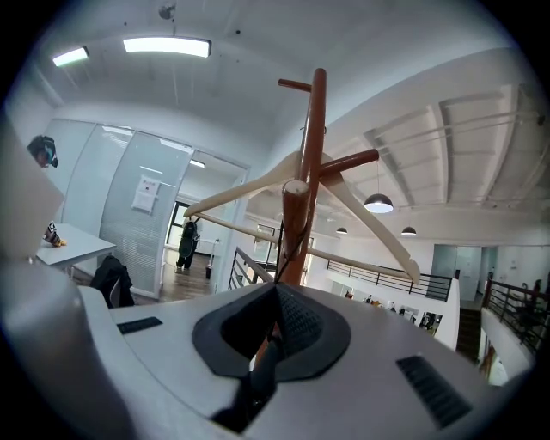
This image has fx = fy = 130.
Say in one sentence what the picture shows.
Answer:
The picture shows a close view of a brown wooden coat stand with a light-coloured hanger on it, inside a bright, office-like building.
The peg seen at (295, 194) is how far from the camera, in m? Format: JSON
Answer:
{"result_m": 0.09}
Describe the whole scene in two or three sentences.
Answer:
A wide fisheye view shows a bright indoor space with white walls and ceiling, with a brown coat stand and a pale hanger in front of the camera. On the left are glass partitions, a white table and a chair with a dark garment over it. On the right, dark railings and hanging lamps can be seen in an open, upper-level area.
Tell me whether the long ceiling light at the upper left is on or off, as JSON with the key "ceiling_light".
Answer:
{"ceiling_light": "on"}
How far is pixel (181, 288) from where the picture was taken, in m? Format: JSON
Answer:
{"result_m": 2.09}
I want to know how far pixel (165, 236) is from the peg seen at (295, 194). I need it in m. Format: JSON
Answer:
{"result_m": 2.20}
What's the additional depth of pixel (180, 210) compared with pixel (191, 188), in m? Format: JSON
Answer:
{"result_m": 0.64}
